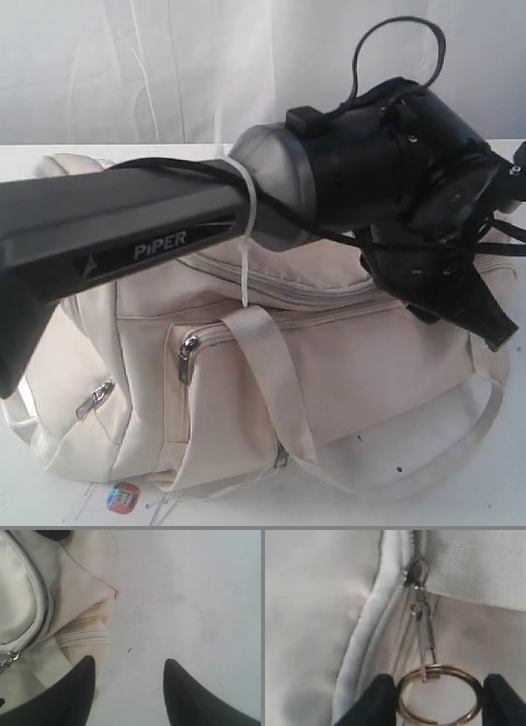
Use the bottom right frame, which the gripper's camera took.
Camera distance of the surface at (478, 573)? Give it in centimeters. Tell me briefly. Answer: The depth of the surface at (478, 573) is 13.1 cm.
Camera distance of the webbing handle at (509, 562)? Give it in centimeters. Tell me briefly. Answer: The depth of the webbing handle at (509, 562) is 13.4 cm.
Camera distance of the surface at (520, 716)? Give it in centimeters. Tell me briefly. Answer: The depth of the surface at (520, 716) is 8.2 cm.
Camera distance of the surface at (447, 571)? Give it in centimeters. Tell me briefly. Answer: The depth of the surface at (447, 571) is 13.0 cm.
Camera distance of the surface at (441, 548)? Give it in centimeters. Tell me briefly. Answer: The depth of the surface at (441, 548) is 12.9 cm.
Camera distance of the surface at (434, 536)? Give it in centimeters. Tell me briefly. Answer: The depth of the surface at (434, 536) is 12.8 cm.
